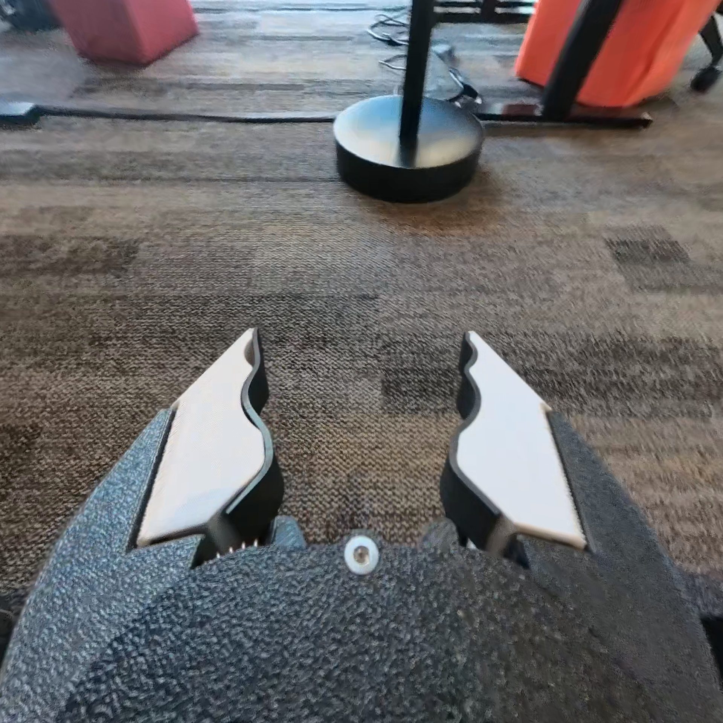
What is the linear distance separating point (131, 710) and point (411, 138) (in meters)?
0.932

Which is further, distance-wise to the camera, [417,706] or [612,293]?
[612,293]

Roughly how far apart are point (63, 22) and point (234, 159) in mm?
981

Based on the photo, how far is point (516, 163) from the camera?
821 mm

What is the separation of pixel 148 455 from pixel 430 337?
49.9 cm

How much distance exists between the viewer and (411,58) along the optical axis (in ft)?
2.075

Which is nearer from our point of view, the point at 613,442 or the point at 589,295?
the point at 613,442

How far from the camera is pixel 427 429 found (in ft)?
1.490

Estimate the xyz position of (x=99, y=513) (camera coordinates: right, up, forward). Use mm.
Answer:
(-53, -31, 62)

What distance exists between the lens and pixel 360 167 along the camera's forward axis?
699 mm

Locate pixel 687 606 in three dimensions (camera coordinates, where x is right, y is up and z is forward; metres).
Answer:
(0.054, -0.040, 0.050)

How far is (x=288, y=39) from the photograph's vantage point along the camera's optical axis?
4.220 feet

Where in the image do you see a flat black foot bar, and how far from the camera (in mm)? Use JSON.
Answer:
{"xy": [567, 119], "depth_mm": 891}

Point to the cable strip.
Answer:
(176, 115)

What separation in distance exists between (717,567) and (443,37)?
1.908m

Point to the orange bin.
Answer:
(610, 51)

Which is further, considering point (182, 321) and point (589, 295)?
point (589, 295)

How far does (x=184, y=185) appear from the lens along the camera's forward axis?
0.758 meters

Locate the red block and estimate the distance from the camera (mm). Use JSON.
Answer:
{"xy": [125, 27], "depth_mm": 1048}

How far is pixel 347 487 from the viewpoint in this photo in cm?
41.2

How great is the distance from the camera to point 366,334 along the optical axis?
538 mm
